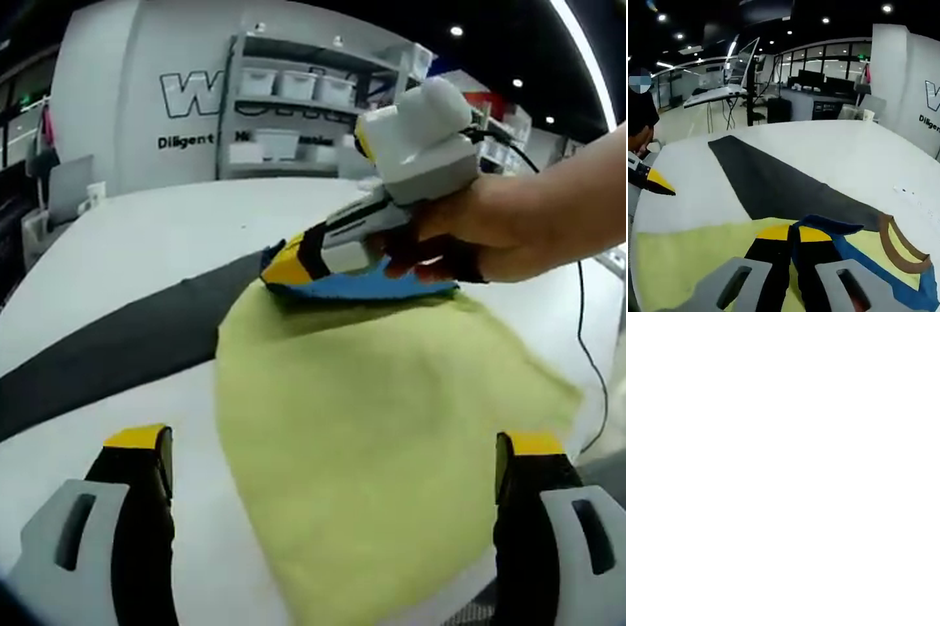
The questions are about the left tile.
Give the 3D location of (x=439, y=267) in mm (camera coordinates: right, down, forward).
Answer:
(103, -38, 206)

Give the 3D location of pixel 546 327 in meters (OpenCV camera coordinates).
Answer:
(0.368, 0.024, 0.322)

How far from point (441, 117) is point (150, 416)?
281 mm

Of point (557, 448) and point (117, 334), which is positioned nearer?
point (557, 448)

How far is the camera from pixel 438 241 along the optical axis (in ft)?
0.64

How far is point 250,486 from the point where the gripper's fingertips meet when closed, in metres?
0.08

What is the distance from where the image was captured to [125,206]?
647 mm

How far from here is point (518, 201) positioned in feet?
0.40

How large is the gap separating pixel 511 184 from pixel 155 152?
274.9 centimetres

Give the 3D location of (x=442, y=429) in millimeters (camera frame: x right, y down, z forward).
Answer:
(101, 93, 188)

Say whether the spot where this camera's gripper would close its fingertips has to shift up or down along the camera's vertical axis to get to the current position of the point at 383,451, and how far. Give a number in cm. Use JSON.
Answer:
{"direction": "down", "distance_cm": 4.8}

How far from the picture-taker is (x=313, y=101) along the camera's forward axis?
1.72m

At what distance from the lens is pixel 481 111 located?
8.056 feet

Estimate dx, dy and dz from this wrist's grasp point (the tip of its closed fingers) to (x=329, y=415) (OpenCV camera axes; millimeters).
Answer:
(3, 26, 73)

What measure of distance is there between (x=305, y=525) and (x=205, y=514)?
6.1 centimetres

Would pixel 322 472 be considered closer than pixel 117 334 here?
Yes

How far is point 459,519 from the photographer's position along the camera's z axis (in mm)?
126

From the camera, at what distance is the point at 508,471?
6.4 centimetres

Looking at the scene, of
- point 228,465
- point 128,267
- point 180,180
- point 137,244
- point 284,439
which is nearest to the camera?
point 228,465

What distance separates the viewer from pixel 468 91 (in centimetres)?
263.7

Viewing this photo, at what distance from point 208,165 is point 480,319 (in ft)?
8.75

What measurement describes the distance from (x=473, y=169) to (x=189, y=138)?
106.29 inches

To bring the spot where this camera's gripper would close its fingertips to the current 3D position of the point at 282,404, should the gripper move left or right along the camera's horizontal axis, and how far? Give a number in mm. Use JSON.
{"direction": "left", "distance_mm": 33}

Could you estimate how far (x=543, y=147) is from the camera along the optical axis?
309.9 centimetres

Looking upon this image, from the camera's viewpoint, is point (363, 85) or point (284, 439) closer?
point (284, 439)

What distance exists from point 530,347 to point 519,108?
5502mm

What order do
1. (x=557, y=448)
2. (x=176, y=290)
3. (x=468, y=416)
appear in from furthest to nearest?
(x=176, y=290) → (x=468, y=416) → (x=557, y=448)
